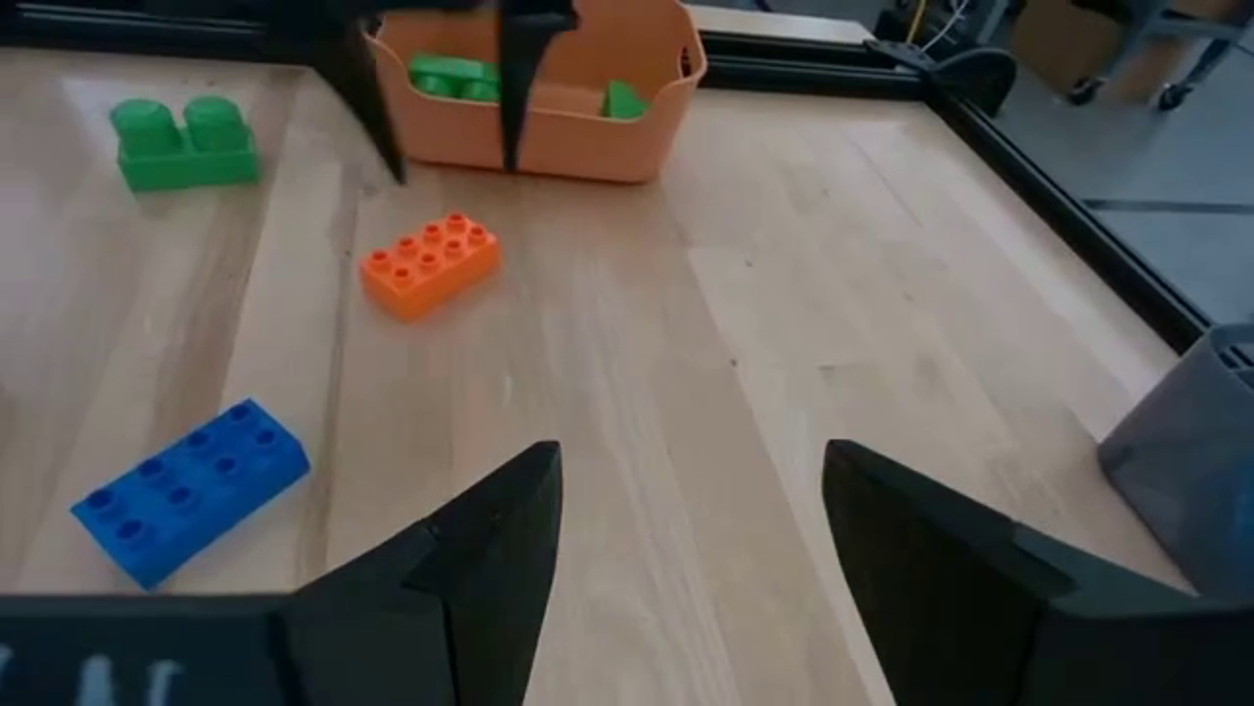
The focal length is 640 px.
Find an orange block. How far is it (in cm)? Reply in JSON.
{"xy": [437, 261], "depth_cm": 31.0}
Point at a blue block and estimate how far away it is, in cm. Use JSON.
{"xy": [181, 499], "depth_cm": 21.5}
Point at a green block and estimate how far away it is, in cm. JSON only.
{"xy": [198, 155], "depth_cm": 34.2}
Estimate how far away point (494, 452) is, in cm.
27.0
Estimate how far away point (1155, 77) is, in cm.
309.8
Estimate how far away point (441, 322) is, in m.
0.314
